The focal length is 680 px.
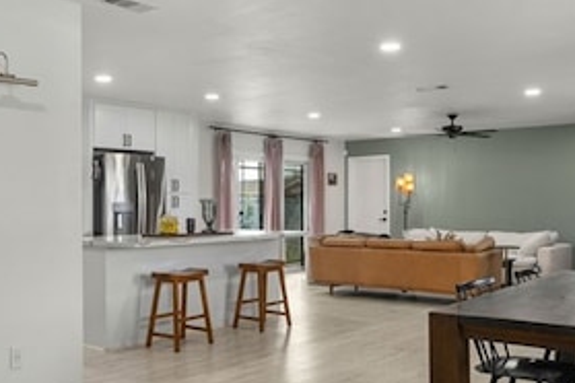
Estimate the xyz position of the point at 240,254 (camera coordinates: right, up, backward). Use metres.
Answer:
(-0.51, -0.68, -7.24)

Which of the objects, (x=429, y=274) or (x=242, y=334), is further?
(x=429, y=274)

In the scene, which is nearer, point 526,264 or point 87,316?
point 87,316

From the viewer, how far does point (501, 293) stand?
3.51m

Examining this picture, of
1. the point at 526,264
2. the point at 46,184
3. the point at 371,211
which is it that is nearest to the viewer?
the point at 46,184

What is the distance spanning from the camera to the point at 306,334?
259 inches

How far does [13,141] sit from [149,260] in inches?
100

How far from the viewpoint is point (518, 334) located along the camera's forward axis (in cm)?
276

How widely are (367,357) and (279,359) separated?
2.44ft

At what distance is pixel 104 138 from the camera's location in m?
8.38

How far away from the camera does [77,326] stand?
422 centimetres

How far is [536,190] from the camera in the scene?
1163 cm

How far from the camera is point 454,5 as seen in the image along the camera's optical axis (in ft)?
14.4

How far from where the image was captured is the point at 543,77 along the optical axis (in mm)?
6927

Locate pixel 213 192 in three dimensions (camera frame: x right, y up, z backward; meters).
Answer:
(-1.19, -0.03, -10.73)

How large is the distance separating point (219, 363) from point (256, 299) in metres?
1.79

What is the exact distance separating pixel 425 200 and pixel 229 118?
15.4ft

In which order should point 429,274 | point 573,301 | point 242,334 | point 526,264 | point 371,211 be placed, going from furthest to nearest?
1. point 371,211
2. point 526,264
3. point 429,274
4. point 242,334
5. point 573,301

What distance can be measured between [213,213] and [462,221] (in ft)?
17.3

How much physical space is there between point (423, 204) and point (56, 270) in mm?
9702

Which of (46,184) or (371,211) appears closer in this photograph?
(46,184)

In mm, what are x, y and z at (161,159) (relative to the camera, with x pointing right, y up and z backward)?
(-1684, 418, -9006)

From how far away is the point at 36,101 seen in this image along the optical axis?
13.1 ft
